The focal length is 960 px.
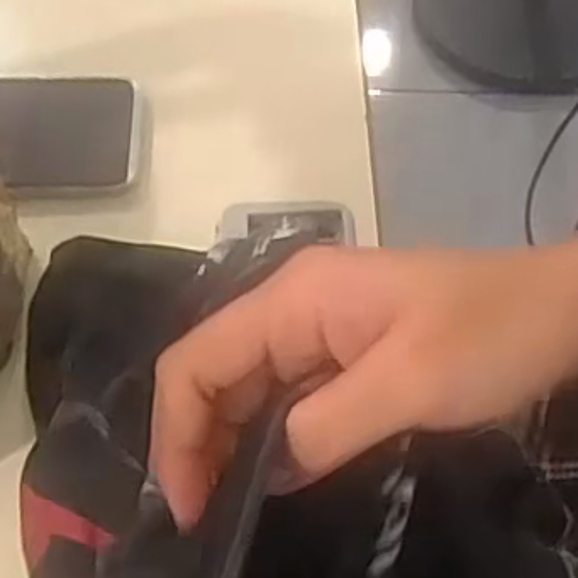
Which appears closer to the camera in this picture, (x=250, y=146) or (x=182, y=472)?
(x=182, y=472)

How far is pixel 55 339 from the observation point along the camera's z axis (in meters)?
0.470

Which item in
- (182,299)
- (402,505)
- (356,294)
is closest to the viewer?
(356,294)

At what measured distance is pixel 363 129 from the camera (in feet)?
1.893

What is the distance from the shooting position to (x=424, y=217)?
5.061 ft

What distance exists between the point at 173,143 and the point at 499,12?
1055 millimetres

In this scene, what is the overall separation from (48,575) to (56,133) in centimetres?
26.3

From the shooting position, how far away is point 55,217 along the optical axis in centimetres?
52.9

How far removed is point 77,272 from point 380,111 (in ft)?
3.456

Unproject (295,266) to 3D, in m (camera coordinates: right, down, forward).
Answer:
(0.002, -0.006, 0.259)

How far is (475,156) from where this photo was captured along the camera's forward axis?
1529mm

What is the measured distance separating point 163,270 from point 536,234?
101.0 cm

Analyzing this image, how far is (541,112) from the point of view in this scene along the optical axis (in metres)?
1.511

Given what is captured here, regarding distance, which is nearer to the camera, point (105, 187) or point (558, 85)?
point (105, 187)

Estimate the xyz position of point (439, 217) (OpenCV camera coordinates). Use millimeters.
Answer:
(243, -115, 1548)

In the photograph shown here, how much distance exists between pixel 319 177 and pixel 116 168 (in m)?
0.118

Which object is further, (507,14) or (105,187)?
(507,14)

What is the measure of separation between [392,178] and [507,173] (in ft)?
0.615

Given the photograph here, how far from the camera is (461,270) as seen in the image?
0.263m

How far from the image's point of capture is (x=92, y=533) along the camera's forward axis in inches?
14.60

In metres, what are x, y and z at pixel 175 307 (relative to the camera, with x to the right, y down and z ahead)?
(-0.058, 0.010, 0.488)

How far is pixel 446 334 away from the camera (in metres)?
0.248

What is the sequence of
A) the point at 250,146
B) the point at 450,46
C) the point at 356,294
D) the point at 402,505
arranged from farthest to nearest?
1. the point at 450,46
2. the point at 250,146
3. the point at 402,505
4. the point at 356,294
